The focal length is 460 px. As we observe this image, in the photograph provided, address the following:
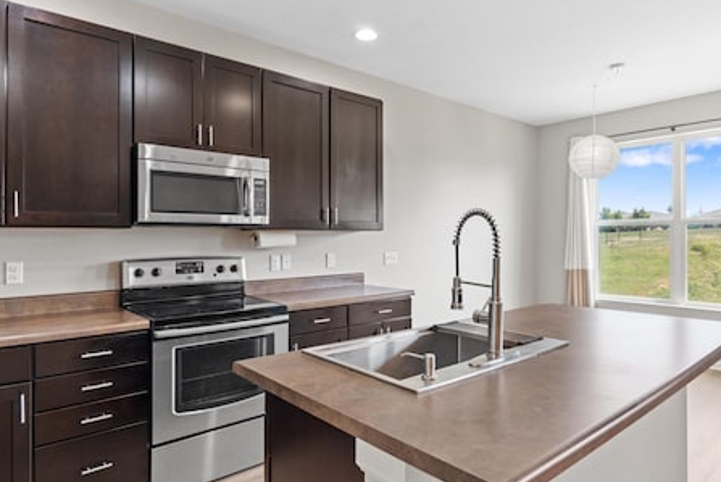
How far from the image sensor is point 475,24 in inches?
117

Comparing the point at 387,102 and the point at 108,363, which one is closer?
the point at 108,363

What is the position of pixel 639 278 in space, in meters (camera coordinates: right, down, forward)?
(3.07, 0.41, 4.86)

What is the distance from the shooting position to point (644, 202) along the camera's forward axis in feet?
15.8

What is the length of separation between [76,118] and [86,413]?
1.42 metres

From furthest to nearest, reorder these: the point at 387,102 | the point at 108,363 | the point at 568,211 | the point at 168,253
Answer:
the point at 568,211, the point at 387,102, the point at 168,253, the point at 108,363

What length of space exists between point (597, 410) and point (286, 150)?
2592 mm

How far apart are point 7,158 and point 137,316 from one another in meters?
0.93

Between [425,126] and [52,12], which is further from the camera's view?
[425,126]

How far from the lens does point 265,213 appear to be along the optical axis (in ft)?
9.82

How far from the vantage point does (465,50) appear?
3402 mm

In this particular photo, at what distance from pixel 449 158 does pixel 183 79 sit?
2707mm

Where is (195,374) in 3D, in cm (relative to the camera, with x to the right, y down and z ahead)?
(-84, 69, 246)

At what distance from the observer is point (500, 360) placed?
53.9 inches

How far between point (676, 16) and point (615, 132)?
230cm

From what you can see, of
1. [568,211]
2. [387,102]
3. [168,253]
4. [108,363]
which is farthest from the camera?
[568,211]

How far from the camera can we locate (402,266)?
4261 mm

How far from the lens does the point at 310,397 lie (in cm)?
111

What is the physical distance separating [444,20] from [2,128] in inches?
96.2

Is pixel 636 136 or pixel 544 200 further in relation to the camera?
pixel 544 200

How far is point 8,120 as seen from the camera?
7.38 ft

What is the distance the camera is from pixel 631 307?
16.0 feet

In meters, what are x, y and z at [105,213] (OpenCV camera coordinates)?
(-1.31, -0.14, 2.51)
